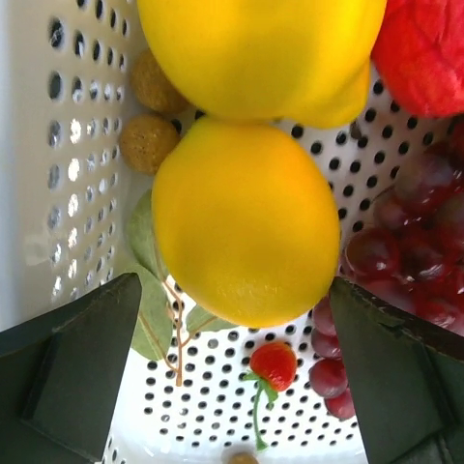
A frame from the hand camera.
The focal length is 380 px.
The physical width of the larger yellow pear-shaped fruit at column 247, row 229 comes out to three inches.
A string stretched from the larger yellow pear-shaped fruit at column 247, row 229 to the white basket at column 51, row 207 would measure two inches.
